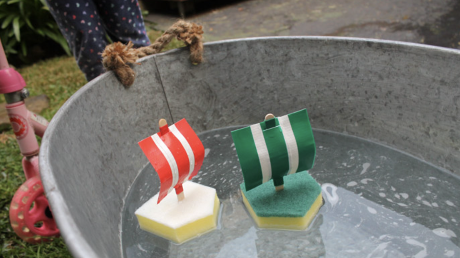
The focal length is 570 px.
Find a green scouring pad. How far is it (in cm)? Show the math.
Pixel: (285, 202)
Edges: (247, 208), (321, 197)
Size in pixels = sqrt((321 - 247)^2 + (208 - 197)^2) = 75 px
Physical size: about 7.9 cm
Depth = focal length * physical size / size in pixels = 570 * 7.9 / 75 = 60.0 cm
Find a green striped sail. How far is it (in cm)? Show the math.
Pixel: (274, 148)
Edges: (241, 166), (311, 130)
Size in pixels = sqrt((311 - 241)^2 + (166 - 130)^2) = 79 px
Physical size: about 8.1 cm
Depth = focal length * physical size / size in pixels = 570 * 8.1 / 79 = 58.4 cm
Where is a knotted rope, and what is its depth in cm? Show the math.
Pixel: (131, 54)
Edges: (104, 66), (202, 32)
Size in pixels = sqrt((202 - 104)^2 + (66 - 32)^2) = 104 px
Physical size: about 12.9 cm
Depth = focal length * physical size / size in pixels = 570 * 12.9 / 104 = 70.7 cm
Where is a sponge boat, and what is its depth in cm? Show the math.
Pixel: (176, 176)
Edges: (165, 120), (182, 241)
Size in pixels = sqrt((182 - 165)^2 + (241 - 120)^2) = 122 px
Physical size: about 13.0 cm
Depth = focal length * physical size / size in pixels = 570 * 13.0 / 122 = 60.7 cm
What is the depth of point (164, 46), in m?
0.720
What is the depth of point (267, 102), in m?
0.781
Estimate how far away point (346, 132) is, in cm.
74.5
